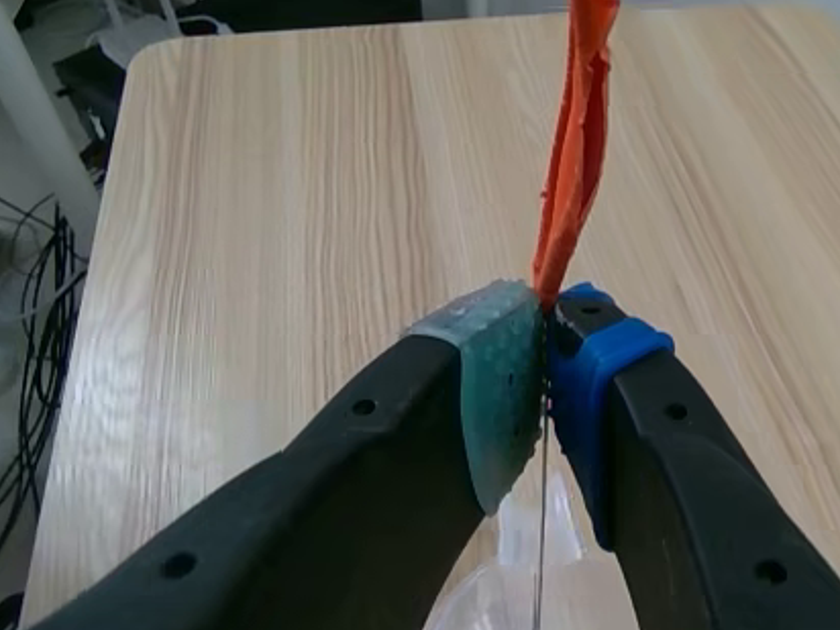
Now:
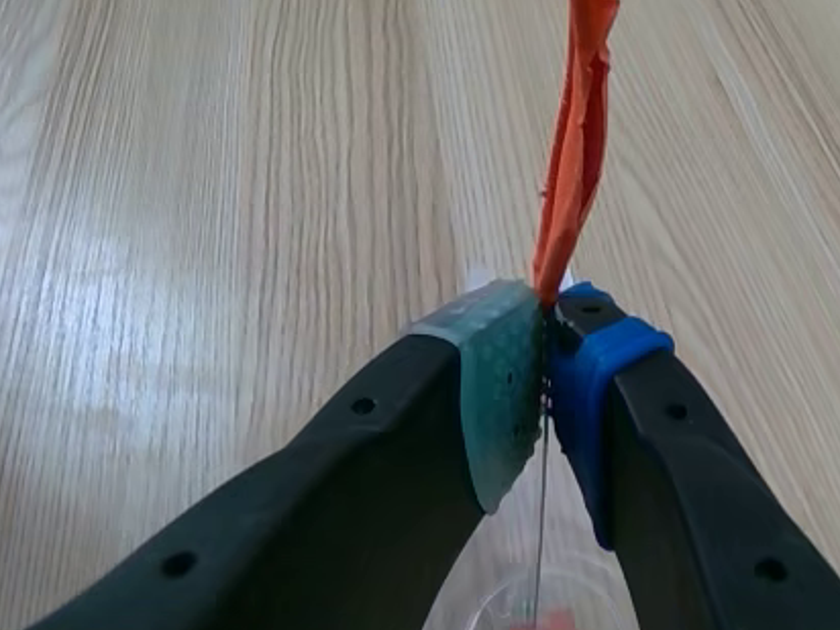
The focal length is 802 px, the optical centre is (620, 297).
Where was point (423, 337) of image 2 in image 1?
on the gripper
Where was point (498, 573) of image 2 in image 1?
out of view
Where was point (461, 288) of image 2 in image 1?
hidden
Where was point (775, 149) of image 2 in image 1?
[717, 336]
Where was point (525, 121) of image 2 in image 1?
hidden
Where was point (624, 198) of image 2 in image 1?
hidden
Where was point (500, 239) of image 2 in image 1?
hidden
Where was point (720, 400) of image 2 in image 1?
hidden
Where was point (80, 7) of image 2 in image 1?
[165, 219]
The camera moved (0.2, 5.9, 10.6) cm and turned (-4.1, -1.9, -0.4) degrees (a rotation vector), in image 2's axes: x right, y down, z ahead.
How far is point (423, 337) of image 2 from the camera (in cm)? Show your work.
In image 1: it moves with the camera, so can't triangulate
Depth ≈ 10.2 cm
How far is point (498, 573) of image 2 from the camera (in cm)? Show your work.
In image 1: out of view, so can't triangulate
Depth ≈ 24.3 cm
